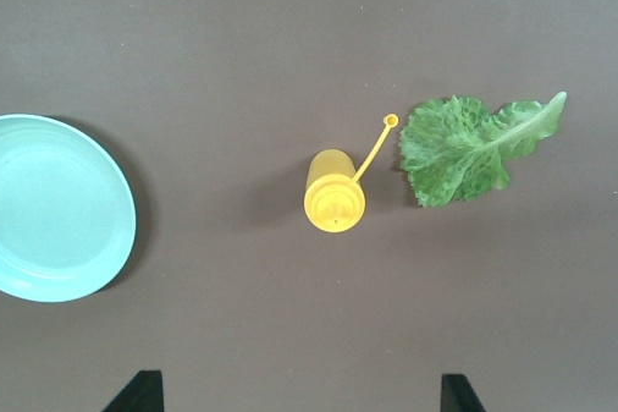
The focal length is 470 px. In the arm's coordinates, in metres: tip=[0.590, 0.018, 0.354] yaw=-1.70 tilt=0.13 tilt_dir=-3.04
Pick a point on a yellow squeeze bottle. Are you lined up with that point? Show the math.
Yellow squeeze bottle: pixel (332, 191)
Spot straight below the gripper: (312, 225)
Gap right in the picture ≈ 0.016 m
Gap up in the picture ≈ 0.026 m
Picture right, in the arm's axes = (cos(yaw), sin(yaw)) = (cos(-1.70), sin(-1.70)) = (-0.129, -0.992)
Picture up, in the arm's axes = (-sin(yaw), cos(yaw)) = (0.992, -0.129)
Move = gap right × picture right + gap up × picture up = 0.016 × (-0.129, -0.992) + 0.026 × (0.992, -0.129) = (0.024, -0.019) m
Target = tip + move = (0.590, 0.018) + (0.024, -0.019) = (0.614, -0.001) m
Length of the move = √(0.024² + (-0.019)²) = 0.031 m
Lined up (within 0.02 m)? 0.031 ≥ 0.02, so no
